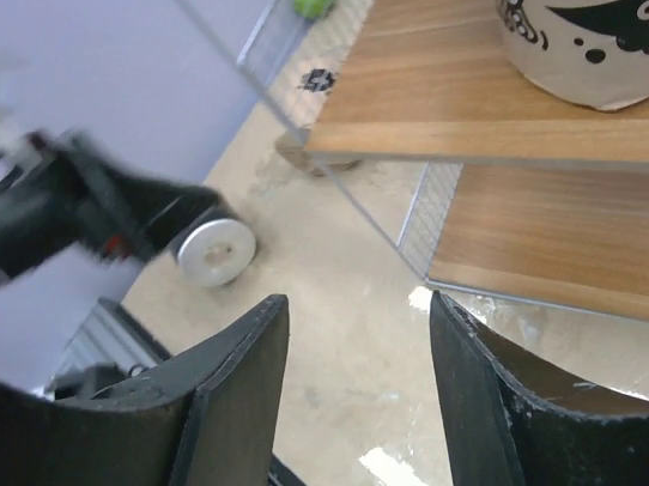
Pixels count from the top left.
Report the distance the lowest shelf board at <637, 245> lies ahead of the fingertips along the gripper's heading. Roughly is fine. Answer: 0.18m
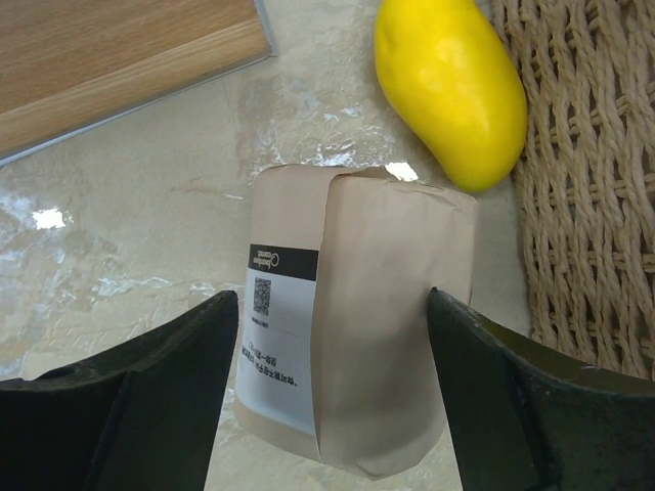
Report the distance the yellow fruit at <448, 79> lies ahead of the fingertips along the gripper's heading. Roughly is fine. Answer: 0.11m
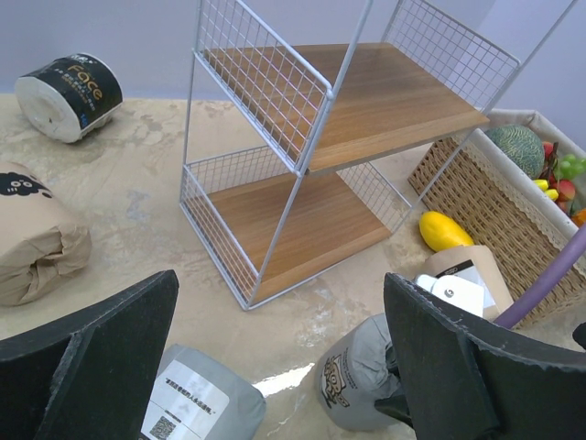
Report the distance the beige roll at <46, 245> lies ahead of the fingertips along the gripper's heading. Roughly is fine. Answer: 0.14m
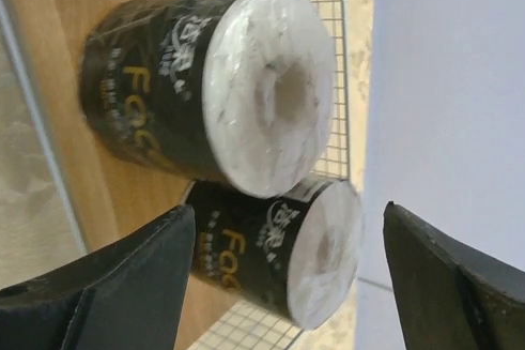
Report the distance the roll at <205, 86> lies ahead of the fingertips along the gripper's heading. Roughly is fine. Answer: 0.05m
